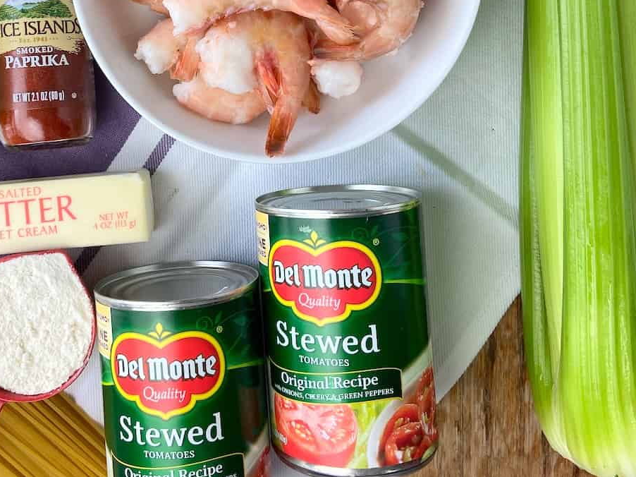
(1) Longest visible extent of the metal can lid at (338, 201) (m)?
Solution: The length of the metal can lid at (338, 201) is about 0.07 meters.
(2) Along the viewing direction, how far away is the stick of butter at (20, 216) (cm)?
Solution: Looking through the camera, the stick of butter at (20, 216) is about 52 centimeters away.
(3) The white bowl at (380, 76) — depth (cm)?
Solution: Relative to the camera, the white bowl at (380, 76) sits at a depth of 49 centimeters.
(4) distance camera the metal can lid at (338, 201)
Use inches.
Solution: The metal can lid at (338, 201) sits 20 inches from the camera.
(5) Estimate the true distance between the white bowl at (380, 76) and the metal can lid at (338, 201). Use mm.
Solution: The distance separating the white bowl at (380, 76) and the metal can lid at (338, 201) is roughly 63 millimeters.
